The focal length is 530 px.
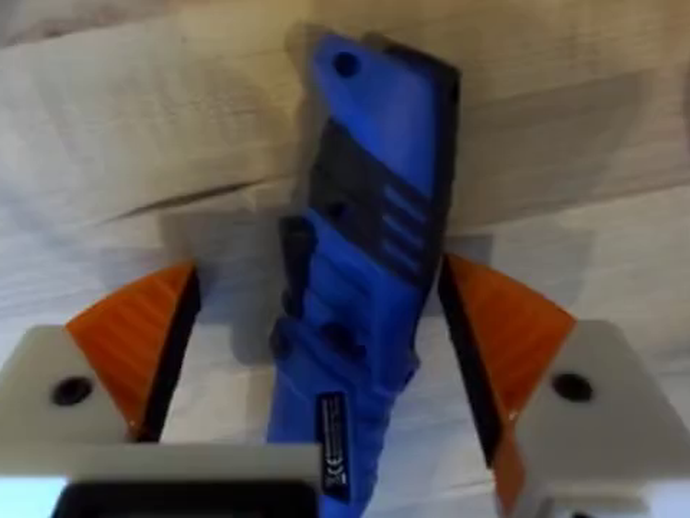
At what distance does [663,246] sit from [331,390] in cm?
14.6

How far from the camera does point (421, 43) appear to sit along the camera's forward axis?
17.3cm

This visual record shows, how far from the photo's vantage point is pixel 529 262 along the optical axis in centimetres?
21.4

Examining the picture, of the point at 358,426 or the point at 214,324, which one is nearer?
the point at 358,426

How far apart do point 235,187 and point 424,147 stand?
0.070 metres

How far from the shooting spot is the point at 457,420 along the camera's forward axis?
246 mm

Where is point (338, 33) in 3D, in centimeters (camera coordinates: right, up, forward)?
(-0.2, 7.2, 16.7)

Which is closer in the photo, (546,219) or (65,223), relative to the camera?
(65,223)

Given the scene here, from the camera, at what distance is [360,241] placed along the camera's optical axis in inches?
6.30

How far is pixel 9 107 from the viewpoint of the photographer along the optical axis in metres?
0.162

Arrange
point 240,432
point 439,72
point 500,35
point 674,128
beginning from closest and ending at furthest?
point 439,72, point 500,35, point 674,128, point 240,432

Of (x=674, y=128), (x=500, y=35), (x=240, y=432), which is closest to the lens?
(x=500, y=35)

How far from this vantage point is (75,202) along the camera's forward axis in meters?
0.179

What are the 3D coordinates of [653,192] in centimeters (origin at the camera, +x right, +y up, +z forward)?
(11.6, 2.5, 20.7)

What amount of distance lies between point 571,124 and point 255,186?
0.374 feet

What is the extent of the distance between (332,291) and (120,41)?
103 millimetres

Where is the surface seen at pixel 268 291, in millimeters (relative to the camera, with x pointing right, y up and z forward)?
(-30, -13, 204)

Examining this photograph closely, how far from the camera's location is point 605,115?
19.2 cm

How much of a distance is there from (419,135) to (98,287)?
0.131 meters

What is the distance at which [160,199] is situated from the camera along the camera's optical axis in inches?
7.20

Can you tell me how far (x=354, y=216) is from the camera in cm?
15.8

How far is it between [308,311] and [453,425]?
0.114 meters

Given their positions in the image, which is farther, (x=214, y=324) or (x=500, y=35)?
(x=214, y=324)
